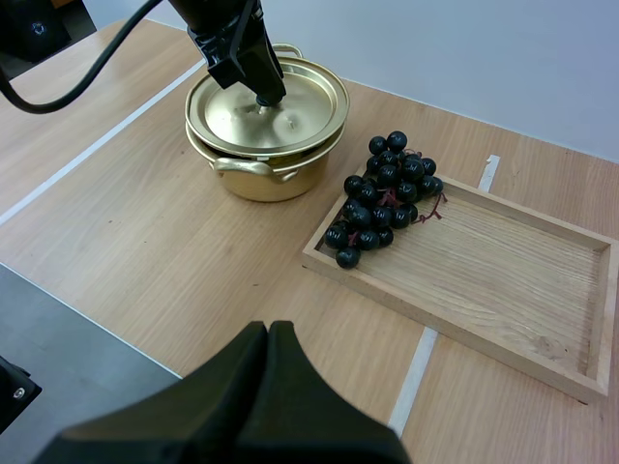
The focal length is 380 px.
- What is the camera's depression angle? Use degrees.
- 54°.
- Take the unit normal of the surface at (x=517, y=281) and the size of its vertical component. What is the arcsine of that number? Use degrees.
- 90°.
